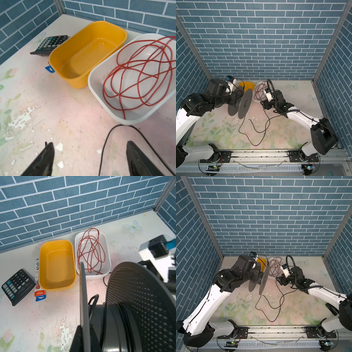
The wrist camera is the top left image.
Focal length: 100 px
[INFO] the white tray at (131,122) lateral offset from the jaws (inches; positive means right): +3.2
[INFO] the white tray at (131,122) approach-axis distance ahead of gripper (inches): 3.3
